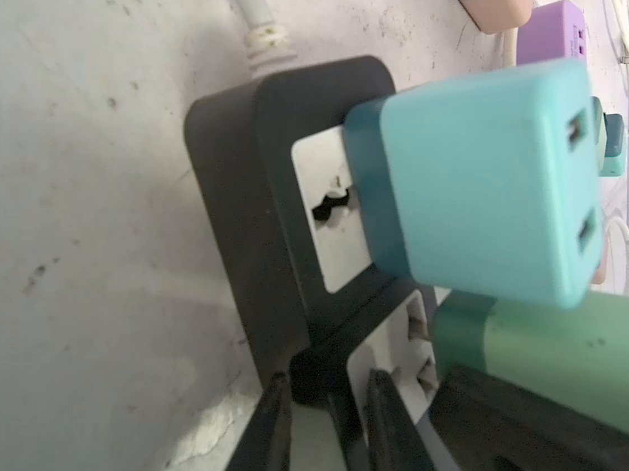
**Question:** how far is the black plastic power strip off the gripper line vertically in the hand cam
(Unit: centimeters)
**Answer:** up: 5.2

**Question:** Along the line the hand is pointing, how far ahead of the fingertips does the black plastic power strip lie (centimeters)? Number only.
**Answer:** 1.2

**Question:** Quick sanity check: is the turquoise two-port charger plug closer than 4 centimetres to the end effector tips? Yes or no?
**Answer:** no

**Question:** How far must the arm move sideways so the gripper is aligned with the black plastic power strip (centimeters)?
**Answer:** left: 1.7

